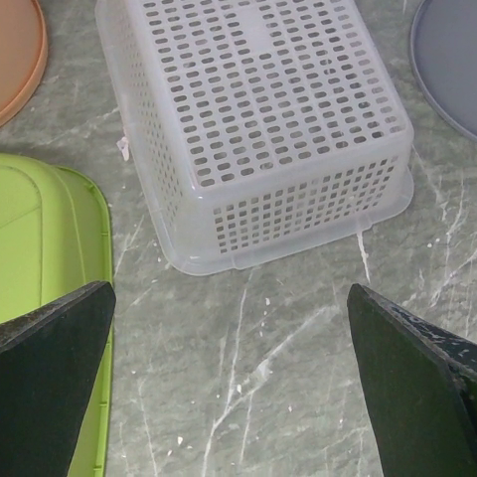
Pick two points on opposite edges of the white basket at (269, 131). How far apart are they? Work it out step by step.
Actual size ≈ 25.3 cm
Edges: (130, 145), (388, 77)
Size in pixels = √((388 - 130)² + (145 - 77)²) = 267 px
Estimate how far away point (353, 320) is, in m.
0.145
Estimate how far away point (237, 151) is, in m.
0.338
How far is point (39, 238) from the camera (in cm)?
33.1
